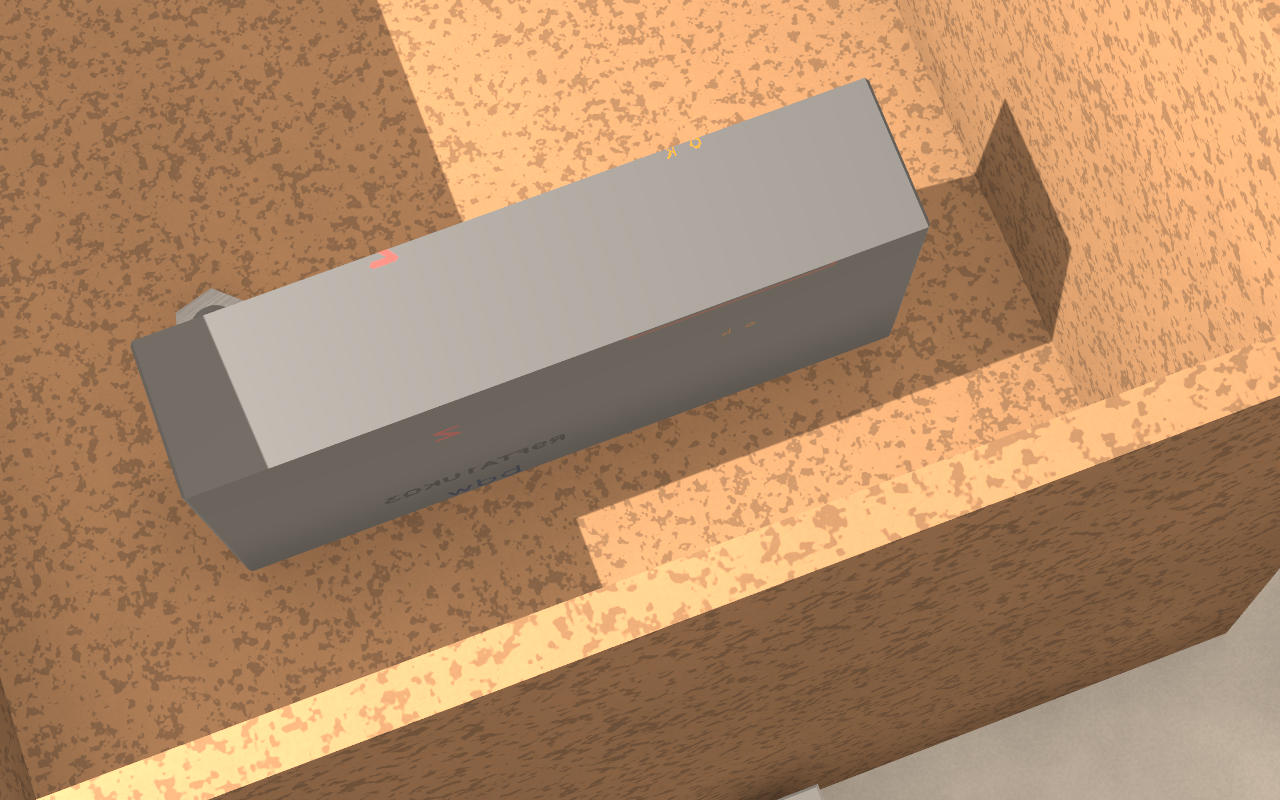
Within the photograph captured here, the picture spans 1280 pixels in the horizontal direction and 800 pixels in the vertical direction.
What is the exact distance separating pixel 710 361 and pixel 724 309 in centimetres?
4.2

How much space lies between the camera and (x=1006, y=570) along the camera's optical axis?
437mm

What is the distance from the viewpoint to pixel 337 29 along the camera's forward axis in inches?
26.08

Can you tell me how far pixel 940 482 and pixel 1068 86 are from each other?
0.174 meters

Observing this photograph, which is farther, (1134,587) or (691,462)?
(691,462)

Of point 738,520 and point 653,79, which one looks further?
point 653,79

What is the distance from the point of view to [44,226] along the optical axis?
64.6 centimetres

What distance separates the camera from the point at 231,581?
0.612 meters

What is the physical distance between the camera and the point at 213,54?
26.04 inches

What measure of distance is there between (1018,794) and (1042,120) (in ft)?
0.538

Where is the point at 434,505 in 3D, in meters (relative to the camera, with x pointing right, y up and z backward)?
(-0.052, -0.027, -0.617)

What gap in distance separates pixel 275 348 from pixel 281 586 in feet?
0.324

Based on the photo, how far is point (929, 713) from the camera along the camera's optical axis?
54.9cm

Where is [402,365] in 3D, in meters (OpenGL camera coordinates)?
(-0.052, 0.008, -0.532)

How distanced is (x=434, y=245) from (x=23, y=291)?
0.156m

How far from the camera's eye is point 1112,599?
50.3 cm

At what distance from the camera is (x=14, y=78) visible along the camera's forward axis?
661 millimetres

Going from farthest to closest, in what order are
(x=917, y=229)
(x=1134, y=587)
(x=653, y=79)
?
1. (x=653, y=79)
2. (x=917, y=229)
3. (x=1134, y=587)

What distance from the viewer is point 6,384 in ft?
2.074

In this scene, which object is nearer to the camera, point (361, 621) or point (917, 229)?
point (917, 229)

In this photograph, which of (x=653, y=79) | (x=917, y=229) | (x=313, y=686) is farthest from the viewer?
(x=653, y=79)

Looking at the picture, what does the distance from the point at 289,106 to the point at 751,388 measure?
149 millimetres

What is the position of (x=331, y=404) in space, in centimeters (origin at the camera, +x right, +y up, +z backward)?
(-6.8, -0.1, -53.0)
